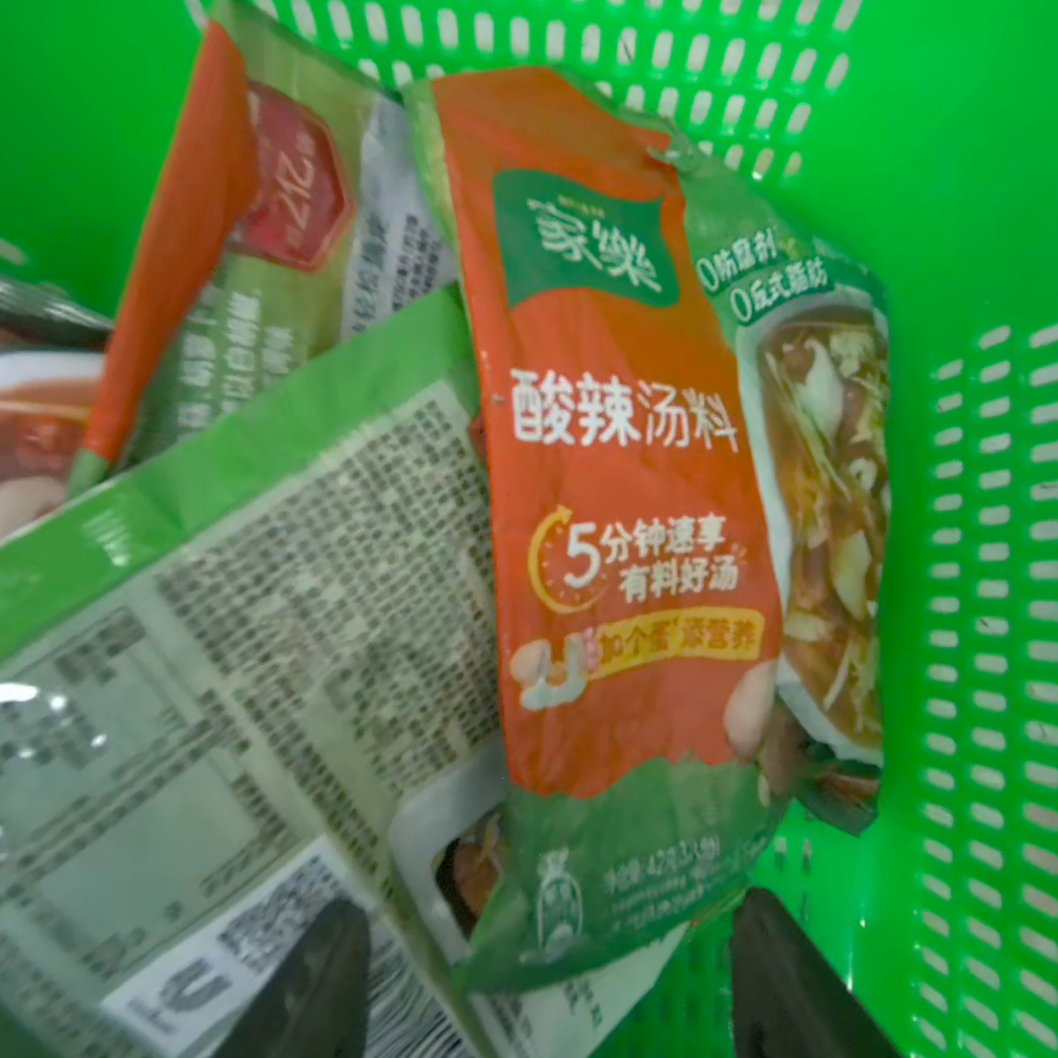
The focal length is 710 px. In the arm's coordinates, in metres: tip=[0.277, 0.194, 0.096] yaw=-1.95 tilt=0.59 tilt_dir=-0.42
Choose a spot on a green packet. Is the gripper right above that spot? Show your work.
Green packet: pixel (43, 797)
Going straight down, the gripper lands at: (544, 906)
Gap right in the image ≈ -0.058 m
Gap up in the image ≈ 0.020 m
Image right, in the arm's axes = (cos(yaw), sin(yaw)) = (cos(-1.95), sin(-1.95)) = (-0.370, -0.929)
Image up, in the arm's axes = (-sin(yaw), cos(yaw)) = (0.929, -0.370)
Move = gap right · image right + gap up · image up = -0.058 · (-0.370, -0.929) + 0.020 · (0.929, -0.370) = (0.040, 0.046) m
Goal = tip + move = (0.277, 0.194) + (0.040, 0.046) = (0.317, 0.240) m
Distance to move = √(0.040² + 0.046²) = 0.061 m
Lined up (within 0.02 m)? 0.061 ≥ 0.02, so no
